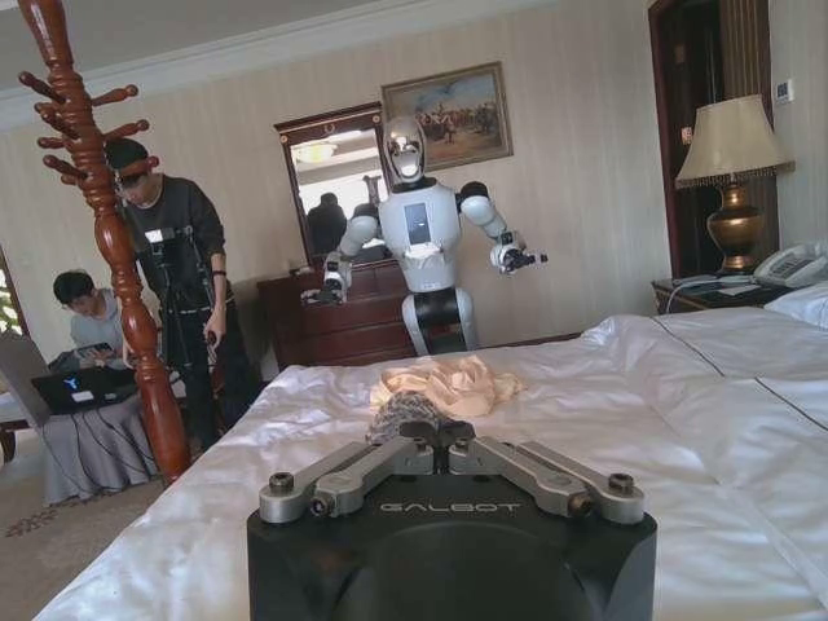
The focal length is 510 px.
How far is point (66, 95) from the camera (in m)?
1.212
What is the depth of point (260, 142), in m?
3.582
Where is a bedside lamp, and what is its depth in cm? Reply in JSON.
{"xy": [734, 175], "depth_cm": 205.7}
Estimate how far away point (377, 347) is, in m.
3.312
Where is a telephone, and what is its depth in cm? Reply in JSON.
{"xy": [792, 265], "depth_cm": 188.5}
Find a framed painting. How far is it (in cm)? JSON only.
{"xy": [446, 117], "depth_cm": 342.7}
